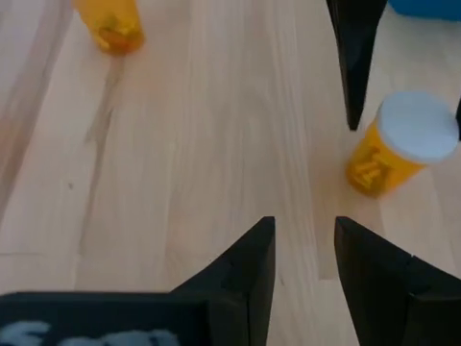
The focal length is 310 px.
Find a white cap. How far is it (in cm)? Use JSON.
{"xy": [417, 121], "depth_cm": 16.6}
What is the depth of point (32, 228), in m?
0.179
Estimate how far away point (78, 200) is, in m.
0.190
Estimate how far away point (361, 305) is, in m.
0.081
